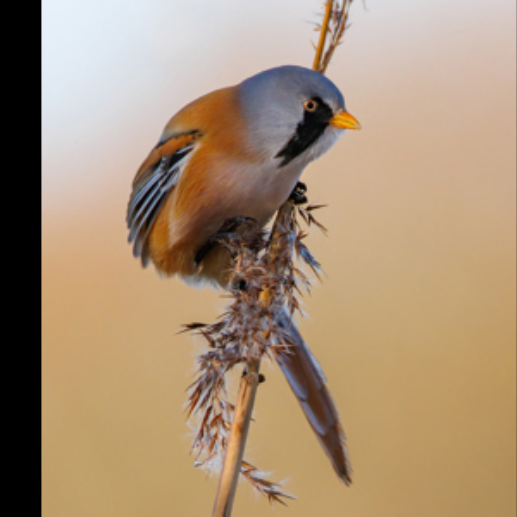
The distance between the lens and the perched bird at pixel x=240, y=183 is 27.4 cm.
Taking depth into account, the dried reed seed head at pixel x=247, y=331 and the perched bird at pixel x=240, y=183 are 4.2 cm apart.
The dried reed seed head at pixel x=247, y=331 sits 25.6 cm from the camera.
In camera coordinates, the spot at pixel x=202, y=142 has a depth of 28.4 cm.
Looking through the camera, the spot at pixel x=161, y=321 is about 33.4 cm away.
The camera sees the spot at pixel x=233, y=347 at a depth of 25.7 cm.
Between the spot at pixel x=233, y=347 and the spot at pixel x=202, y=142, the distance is 6.1 cm.
